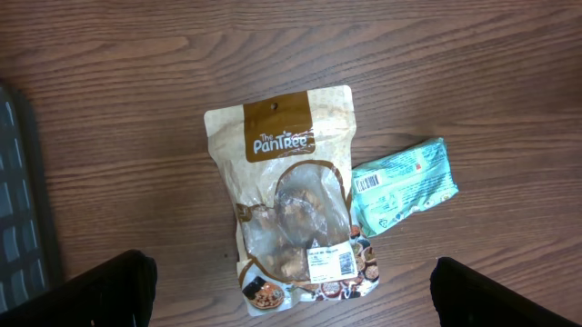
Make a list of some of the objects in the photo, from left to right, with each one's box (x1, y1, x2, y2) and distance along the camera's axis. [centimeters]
dark gray plastic basket: [0, 85, 62, 313], 25.0 cm
brown snack pouch: [205, 86, 378, 315], 29.1 cm
light blue packet: [352, 138, 458, 236], 32.0 cm

